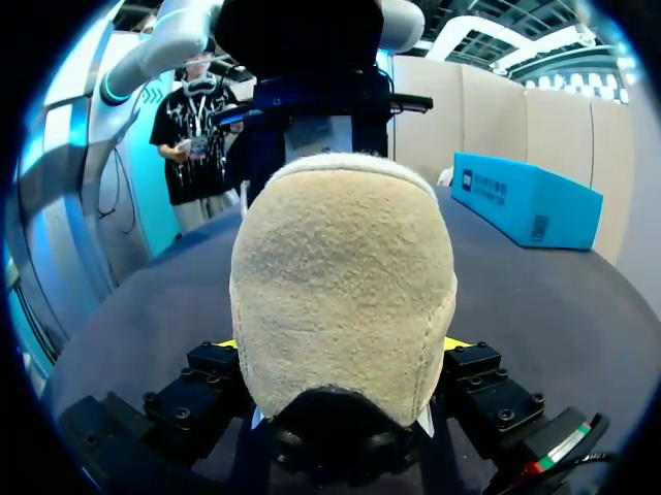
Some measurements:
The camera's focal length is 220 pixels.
Is the spot at pixel [485, 326] further away from the camera than the spot at pixel [491, 101]?
no
Does the camera see the spot at pixel [287, 298] from a shorter distance than the spot at pixel [223, 307]?
yes
If I'm looking through this camera, how far away is the spot at pixel [492, 127]?
About 1.42 meters.
What's the as-the-crow-flies distance from the spot at pixel [492, 127] to the spot at pixel [485, 326]?
My estimate is 2.17 meters.
